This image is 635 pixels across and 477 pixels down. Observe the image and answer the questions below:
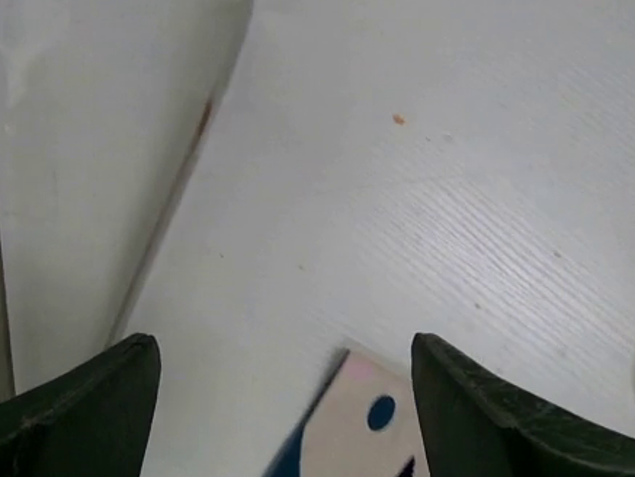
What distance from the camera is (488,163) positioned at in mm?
308

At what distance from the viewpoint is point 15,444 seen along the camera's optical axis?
2.95 inches

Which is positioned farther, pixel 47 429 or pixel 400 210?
pixel 400 210

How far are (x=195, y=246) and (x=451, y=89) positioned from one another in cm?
15.7

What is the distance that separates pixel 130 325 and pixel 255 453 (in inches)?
3.54

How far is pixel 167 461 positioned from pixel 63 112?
18.0cm

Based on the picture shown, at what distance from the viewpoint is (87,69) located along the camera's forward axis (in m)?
0.28

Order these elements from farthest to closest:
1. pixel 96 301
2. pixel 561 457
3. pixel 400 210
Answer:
1. pixel 400 210
2. pixel 96 301
3. pixel 561 457

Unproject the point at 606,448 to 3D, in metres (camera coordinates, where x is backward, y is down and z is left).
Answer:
(-0.071, 0.027, -0.037)

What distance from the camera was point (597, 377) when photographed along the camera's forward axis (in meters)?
0.31

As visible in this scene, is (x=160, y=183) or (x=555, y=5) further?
(x=555, y=5)

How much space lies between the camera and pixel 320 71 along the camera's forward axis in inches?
11.76

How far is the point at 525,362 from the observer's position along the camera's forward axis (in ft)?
0.99

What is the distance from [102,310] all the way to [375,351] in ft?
0.46

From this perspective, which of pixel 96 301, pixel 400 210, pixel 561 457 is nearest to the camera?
pixel 561 457

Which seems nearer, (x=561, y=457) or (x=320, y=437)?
(x=561, y=457)

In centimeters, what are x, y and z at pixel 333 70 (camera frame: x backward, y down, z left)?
(-30.0, -8.6, -0.8)

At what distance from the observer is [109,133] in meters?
0.28

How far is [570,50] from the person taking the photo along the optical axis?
0.32 meters

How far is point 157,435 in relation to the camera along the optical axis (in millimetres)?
275

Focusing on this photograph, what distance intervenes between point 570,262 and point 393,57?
0.14 metres

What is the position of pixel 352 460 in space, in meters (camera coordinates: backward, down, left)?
(-0.283, 0.113, -0.018)

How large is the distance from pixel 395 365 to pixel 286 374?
5.7 cm
